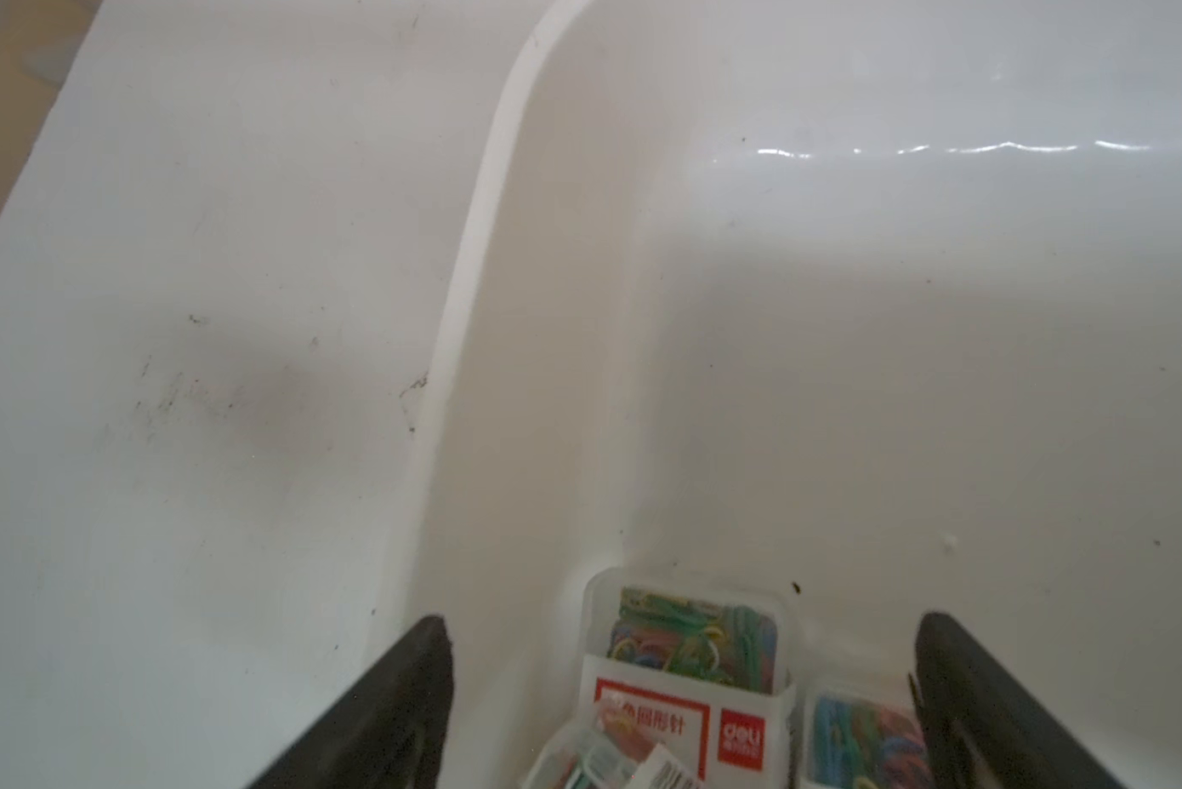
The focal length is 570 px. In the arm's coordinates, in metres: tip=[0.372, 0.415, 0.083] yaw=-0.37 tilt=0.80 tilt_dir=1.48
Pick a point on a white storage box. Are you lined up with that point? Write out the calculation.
White storage box: at (966, 276)
Spot straight below the gripper: (731, 610)
Gap right in the picture ≈ 0.065 m
Gap up in the picture ≈ 0.081 m
Picture right, in the arm's axes = (cos(yaw), sin(yaw)) = (cos(-0.37), sin(-0.37)) = (0.932, -0.362)
Picture up, in the arm's axes = (-sin(yaw), cos(yaw)) = (0.362, 0.932)
Move = gap right × picture right + gap up × picture up = 0.065 × (0.932, -0.362) + 0.081 × (0.362, 0.932) = (0.090, 0.052) m
Goal = tip + move = (0.372, 0.415) + (0.090, 0.052) = (0.462, 0.467) m
Length of the move = √(0.090² + 0.052²) = 0.104 m
Lined up (within 0.02 m)? 0.104 ≥ 0.02, so no
